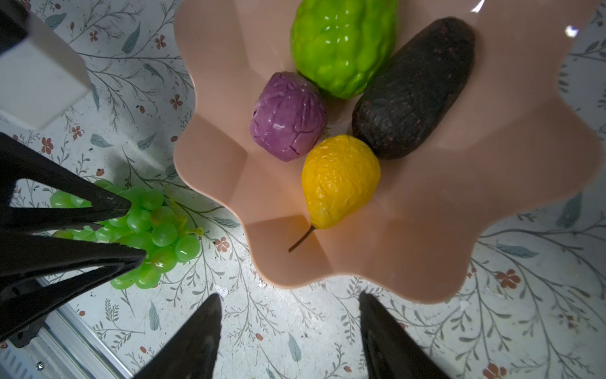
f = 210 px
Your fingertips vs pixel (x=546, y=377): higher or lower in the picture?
Higher

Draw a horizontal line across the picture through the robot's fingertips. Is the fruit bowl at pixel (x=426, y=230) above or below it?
Above

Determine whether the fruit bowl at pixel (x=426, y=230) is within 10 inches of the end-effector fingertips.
Yep

